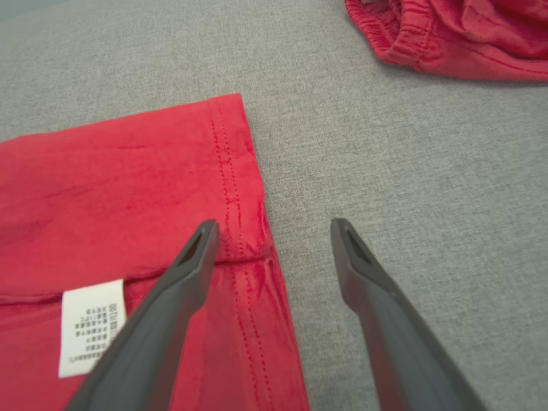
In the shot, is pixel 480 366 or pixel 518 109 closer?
pixel 480 366

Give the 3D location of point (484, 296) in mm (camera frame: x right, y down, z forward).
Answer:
(84, 37, 113)

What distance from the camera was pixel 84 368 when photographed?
9.8 cm

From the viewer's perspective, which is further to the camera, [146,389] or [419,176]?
[419,176]

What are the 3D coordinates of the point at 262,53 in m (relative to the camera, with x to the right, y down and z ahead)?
(-0.008, -0.101, 0.184)

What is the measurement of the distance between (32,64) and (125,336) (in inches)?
10.07

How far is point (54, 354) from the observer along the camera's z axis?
0.103 metres

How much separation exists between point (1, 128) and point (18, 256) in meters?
0.112

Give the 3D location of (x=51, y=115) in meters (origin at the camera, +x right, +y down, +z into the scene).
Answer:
(-0.144, -0.058, 0.171)

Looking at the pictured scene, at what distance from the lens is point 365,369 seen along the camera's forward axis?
10.5cm

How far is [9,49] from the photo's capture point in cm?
22.8

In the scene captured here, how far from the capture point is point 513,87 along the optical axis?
15.8 cm

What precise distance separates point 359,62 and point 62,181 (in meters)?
0.176

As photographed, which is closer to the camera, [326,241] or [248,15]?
[326,241]

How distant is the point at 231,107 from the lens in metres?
0.141

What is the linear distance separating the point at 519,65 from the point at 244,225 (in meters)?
0.171

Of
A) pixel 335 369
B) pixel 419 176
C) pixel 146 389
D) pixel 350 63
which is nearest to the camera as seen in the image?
pixel 146 389

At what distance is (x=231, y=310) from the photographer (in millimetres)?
109

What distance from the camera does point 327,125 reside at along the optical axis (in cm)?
15.2

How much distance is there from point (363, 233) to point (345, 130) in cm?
5.8

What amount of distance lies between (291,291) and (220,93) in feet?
0.401

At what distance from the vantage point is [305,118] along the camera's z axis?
6.10 inches

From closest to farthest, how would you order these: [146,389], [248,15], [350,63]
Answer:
[146,389]
[350,63]
[248,15]
